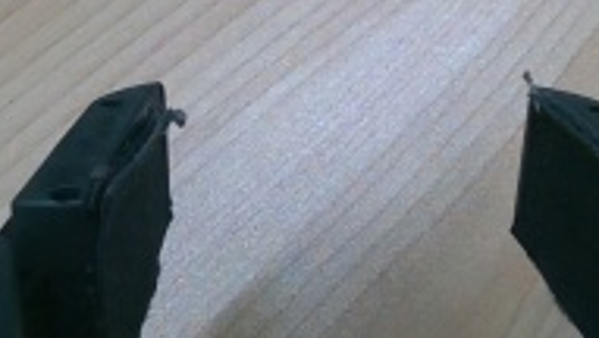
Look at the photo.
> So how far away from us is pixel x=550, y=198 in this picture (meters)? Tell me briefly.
Looking through the camera, pixel x=550, y=198 is about 0.09 m away.
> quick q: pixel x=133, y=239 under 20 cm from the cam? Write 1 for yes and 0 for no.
1
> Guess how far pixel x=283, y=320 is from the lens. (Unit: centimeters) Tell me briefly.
In camera coordinates, pixel x=283, y=320 has a depth of 13 cm.
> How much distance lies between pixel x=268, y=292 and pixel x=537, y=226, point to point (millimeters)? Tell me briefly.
The actual distance between pixel x=268, y=292 and pixel x=537, y=226 is close to 52 mm.
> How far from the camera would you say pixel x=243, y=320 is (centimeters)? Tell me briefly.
The camera is separated from pixel x=243, y=320 by 13 cm.
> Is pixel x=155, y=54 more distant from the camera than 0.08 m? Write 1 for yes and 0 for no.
1
